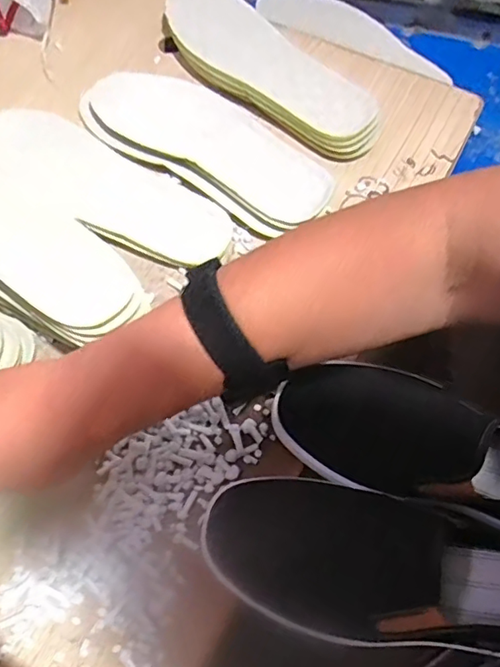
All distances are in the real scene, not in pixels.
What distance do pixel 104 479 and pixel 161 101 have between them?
0.372 metres

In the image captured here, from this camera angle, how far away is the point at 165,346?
0.891 ft

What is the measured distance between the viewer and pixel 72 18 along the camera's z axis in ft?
2.221

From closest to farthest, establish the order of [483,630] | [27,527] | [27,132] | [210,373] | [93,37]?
1. [210,373]
2. [483,630]
3. [27,527]
4. [27,132]
5. [93,37]

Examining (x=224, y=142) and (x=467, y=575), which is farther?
(x=224, y=142)

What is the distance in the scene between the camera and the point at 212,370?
27.3cm

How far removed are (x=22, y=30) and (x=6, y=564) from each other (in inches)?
21.41

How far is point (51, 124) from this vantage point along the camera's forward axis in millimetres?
540

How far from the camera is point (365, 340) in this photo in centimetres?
27.0

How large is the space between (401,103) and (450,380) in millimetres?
297

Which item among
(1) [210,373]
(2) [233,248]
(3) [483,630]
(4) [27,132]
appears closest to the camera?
(1) [210,373]

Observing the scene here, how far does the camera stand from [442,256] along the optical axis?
9.49 inches

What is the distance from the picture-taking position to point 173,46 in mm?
618

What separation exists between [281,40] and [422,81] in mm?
154

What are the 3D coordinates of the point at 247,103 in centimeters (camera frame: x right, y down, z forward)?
(0.2, -22.1, 55.5)

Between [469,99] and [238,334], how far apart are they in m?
0.443

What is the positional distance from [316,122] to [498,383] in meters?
0.297

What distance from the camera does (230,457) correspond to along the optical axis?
0.378m

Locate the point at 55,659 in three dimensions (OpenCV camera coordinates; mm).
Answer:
(-122, 208, 323)

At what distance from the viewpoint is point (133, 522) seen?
35.5cm

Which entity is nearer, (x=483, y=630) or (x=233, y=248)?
(x=483, y=630)

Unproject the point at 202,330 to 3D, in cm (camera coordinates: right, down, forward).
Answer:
(-2.2, 0.1, 27.2)
